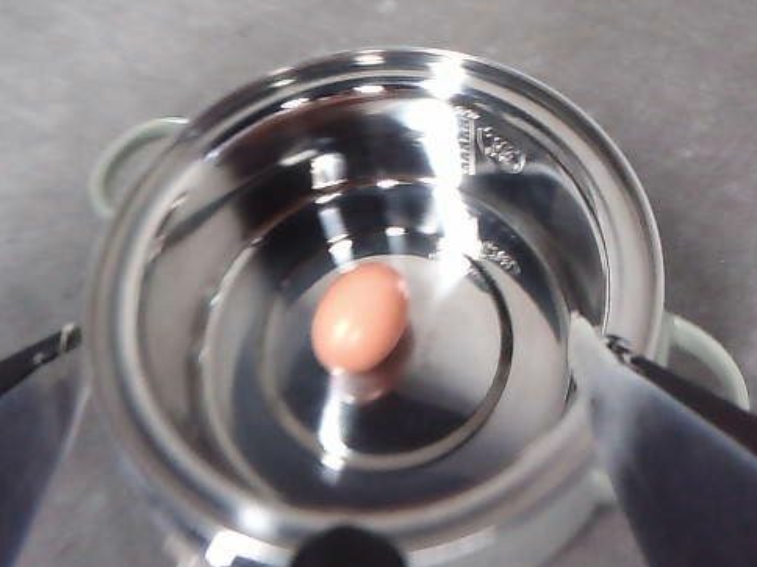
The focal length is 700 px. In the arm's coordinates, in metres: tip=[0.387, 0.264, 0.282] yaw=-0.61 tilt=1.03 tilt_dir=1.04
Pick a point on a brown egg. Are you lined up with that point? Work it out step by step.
Brown egg: at (360, 320)
Going straight down, the gripper lands at: (382, 526)
Gap right in the image ≈ -0.010 m
Gap up in the image ≈ 0.100 m
Image right, in the arm's axes = (cos(yaw), sin(yaw)) = (cos(-0.61), sin(-0.61)) = (0.820, -0.573)
Image up, in the arm's axes = (-sin(yaw), cos(yaw)) = (0.573, 0.820)
Move = gap right × image right + gap up × image up = -0.010 × (0.820, -0.573) + 0.100 × (0.573, 0.820) = (0.049, 0.088) m
Goal = tip + move = (0.387, 0.264) + (0.049, 0.088) = (0.436, 0.352) m
Distance to move = √(0.049² + 0.088²) = 0.101 m
Lined up (within 0.02 m)? 0.101 ≥ 0.02, so no
